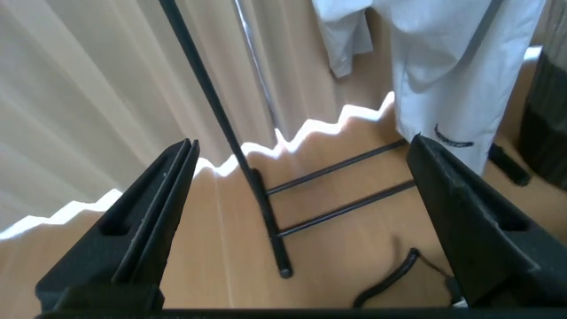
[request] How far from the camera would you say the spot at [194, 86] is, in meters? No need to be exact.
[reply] About 0.77 meters.
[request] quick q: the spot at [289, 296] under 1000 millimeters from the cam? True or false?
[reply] True.
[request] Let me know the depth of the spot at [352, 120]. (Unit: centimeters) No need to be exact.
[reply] About 104 centimeters.
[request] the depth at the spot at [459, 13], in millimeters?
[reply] About 430 millimeters.
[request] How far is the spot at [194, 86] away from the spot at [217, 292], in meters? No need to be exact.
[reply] About 0.56 meters.
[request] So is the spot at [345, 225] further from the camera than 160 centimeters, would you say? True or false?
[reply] False.
